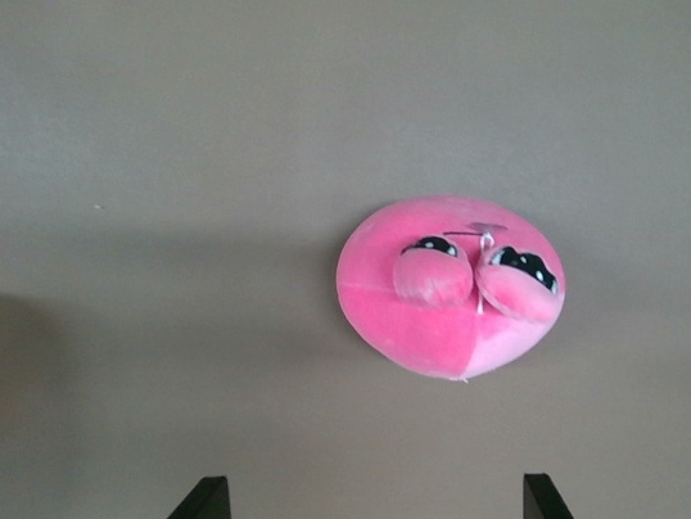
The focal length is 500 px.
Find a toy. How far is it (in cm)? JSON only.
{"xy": [451, 285], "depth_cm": 28.8}
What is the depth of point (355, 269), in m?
0.381
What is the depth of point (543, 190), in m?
0.473
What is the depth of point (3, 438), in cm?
49.4
